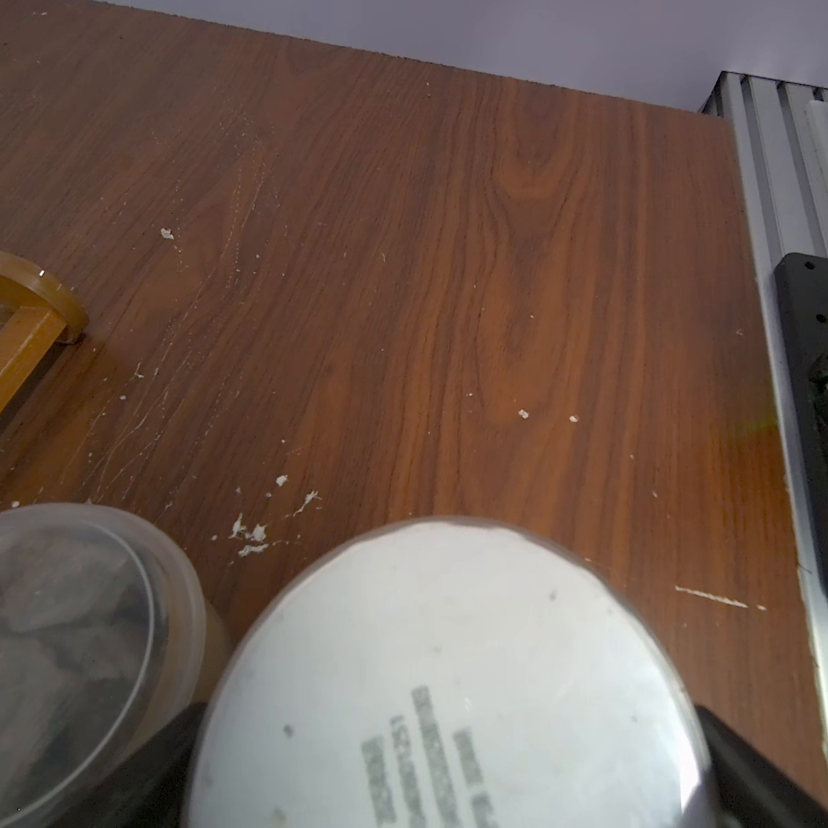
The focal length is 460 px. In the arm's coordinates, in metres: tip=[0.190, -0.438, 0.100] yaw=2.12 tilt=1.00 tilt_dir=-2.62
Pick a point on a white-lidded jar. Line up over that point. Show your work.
White-lidded jar: at (445, 680)
Going straight down, the gripper lands at: (440, 701)
Error right in the picture: about 0.000 m
Error up in the picture: about 0.001 m
Picture right, in the arm's axes = (cos(yaw), sin(yaw)) = (cos(2.12), sin(2.12)) = (-0.522, 0.853)
Picture up, in the arm's axes = (-sin(yaw), cos(yaw)) = (-0.853, -0.522)
Move = error right * picture right + error up * picture up = 0.000 * (-0.522, 0.853) + 0.001 * (-0.853, -0.522) = (-0.001, -0.001) m
Goal = tip + move = (0.190, -0.438) + (-0.001, -0.001) = (0.189, -0.439) m
Distance to move = sqrt((-0.001)^2 + (-0.001)^2) = 0.001 m
Already lined up (within 0.02 m)? 0.001 < 0.02, so yes
